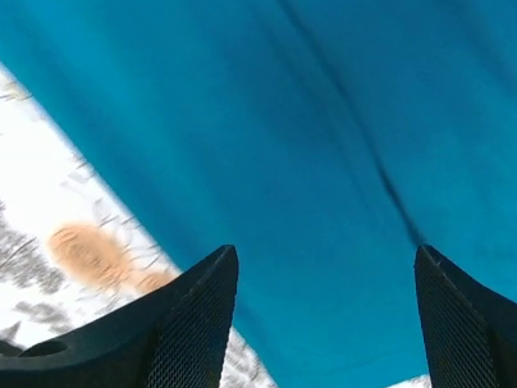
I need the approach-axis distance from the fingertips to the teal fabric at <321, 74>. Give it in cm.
5.9
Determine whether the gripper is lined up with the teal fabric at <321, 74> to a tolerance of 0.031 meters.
yes
